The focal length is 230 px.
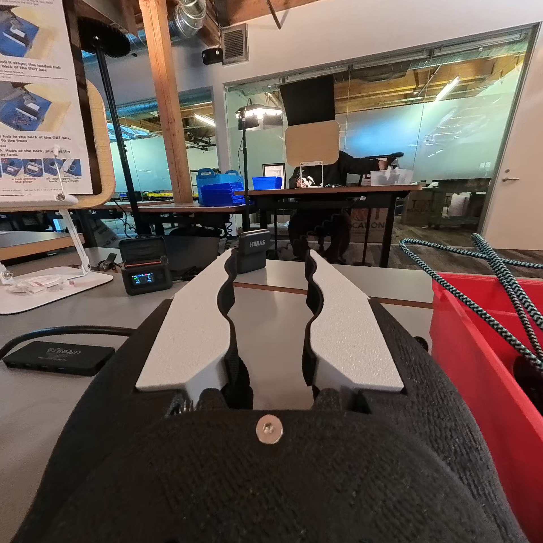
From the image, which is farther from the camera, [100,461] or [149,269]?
[149,269]

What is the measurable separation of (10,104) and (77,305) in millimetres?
355

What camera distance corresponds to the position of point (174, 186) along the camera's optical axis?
9.290 ft

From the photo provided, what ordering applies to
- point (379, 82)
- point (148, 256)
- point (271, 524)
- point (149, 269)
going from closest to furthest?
1. point (271, 524)
2. point (149, 269)
3. point (148, 256)
4. point (379, 82)

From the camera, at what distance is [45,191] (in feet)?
1.284

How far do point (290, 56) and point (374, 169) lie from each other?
2.507 metres

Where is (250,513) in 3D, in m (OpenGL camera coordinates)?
(-0.004, -0.042, -0.039)

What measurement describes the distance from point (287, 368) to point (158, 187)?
203.24 inches

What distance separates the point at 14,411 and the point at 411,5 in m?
4.355

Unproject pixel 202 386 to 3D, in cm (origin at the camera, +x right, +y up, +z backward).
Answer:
(-2.0, -3.3, -6.6)

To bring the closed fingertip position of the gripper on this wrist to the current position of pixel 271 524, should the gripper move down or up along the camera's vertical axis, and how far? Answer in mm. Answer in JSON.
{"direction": "down", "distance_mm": 56}

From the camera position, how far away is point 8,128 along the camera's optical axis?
0.379 metres

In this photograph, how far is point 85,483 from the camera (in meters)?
0.044

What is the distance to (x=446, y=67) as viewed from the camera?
9.091ft

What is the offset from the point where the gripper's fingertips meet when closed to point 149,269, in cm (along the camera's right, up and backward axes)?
(-21.2, -1.0, -24.2)

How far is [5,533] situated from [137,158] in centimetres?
551.9

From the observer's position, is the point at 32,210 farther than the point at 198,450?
Yes

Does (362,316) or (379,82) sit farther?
(379,82)

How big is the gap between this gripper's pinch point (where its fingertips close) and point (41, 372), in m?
0.273

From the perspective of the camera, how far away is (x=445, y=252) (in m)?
3.073

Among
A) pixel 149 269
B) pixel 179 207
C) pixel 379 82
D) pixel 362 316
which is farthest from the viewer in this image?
pixel 379 82

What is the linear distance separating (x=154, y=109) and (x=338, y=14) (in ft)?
11.730

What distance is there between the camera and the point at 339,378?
0.065 meters

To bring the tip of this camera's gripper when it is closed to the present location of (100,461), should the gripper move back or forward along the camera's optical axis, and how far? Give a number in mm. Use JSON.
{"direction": "back", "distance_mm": 105}

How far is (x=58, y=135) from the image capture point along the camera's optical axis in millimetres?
398

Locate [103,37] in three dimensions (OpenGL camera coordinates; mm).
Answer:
(-1153, 1611, -1568)

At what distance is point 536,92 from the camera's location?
8.370ft
